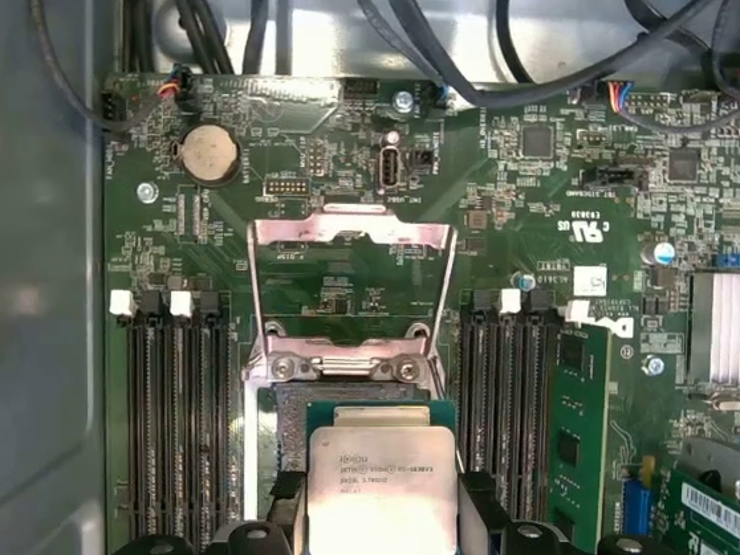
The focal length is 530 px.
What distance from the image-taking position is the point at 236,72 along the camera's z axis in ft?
0.684

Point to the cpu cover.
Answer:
(354, 229)

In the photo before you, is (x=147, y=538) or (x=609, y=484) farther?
(x=609, y=484)

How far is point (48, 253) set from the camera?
0.160 metres

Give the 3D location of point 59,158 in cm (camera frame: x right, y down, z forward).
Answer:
(-10.0, -3.9, 16.6)

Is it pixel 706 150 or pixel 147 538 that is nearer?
pixel 147 538

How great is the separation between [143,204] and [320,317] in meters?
0.078

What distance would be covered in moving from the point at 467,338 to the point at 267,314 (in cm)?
7.6

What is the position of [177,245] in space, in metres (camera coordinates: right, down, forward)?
(-0.072, -0.012, 0.194)

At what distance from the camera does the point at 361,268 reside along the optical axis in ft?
0.654

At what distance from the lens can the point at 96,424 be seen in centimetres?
18.9

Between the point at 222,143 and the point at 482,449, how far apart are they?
0.150 metres

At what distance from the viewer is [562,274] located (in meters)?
0.205

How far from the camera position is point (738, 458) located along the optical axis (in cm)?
16.3

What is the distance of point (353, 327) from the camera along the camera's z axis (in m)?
0.200

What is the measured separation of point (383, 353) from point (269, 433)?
0.177ft

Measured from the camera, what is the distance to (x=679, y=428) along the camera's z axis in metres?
0.210
